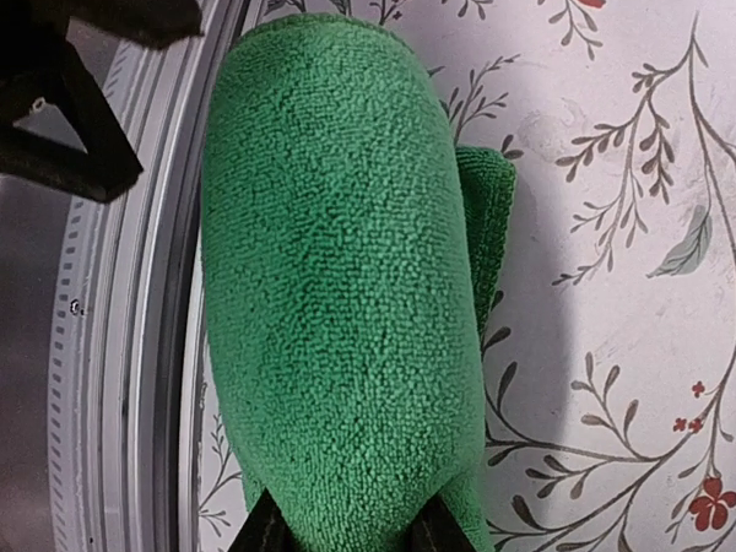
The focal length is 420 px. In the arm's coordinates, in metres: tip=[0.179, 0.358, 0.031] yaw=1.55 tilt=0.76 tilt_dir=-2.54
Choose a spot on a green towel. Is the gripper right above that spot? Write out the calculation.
Green towel: at (339, 245)
Where the gripper would land: (350, 496)
Gap right in the image ≈ 0.015 m (measured parallel to the ground, though from here the point appears left of the landing spot)
Gap up in the image ≈ 0.053 m
Image right, in the arm's axes = (cos(yaw), sin(yaw)) = (cos(1.55), sin(1.55)) = (0.021, 1.000)
Image up, in the arm's axes = (-sin(yaw), cos(yaw)) = (-1.000, 0.021)
Move = gap right × image right + gap up × image up = 0.015 × (0.021, 1.000) + 0.053 × (-1.000, 0.021) = (-0.053, 0.016) m
Target = tip + move = (0.179, 0.358) + (-0.053, 0.016) = (0.126, 0.374) m
Length of the move = √((-0.053)² + 0.016²) = 0.055 m
Lined up (within 0.02 m)? 0.055 ≥ 0.02, so no
